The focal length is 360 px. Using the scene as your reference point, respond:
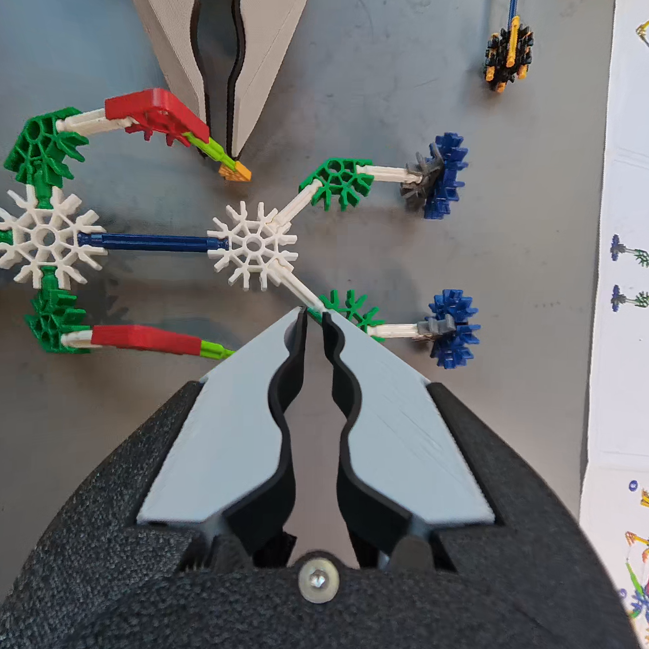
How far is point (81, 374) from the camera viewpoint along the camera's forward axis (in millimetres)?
153

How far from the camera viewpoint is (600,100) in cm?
23.5

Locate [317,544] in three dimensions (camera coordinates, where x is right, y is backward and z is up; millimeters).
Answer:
(-3, -166, -107)

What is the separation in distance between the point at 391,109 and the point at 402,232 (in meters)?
0.067

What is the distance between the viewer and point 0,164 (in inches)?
6.20

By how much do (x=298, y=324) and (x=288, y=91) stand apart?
0.136 metres

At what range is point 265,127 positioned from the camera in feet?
0.611

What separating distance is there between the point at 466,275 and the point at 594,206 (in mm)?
99

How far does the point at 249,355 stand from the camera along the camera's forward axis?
106mm

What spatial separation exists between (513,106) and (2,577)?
1.130 ft

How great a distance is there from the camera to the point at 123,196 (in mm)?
167

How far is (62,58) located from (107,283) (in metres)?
0.103

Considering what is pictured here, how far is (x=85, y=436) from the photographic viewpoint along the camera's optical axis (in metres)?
0.150

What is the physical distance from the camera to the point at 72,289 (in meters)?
0.157

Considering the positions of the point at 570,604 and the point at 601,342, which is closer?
the point at 570,604

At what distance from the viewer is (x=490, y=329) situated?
201 mm

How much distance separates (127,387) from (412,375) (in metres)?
0.128

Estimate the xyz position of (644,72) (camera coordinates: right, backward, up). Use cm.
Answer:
(20.3, -24.5, 15.9)

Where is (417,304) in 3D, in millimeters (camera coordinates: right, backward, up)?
(49, -193, 10)

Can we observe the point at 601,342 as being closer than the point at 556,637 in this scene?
No
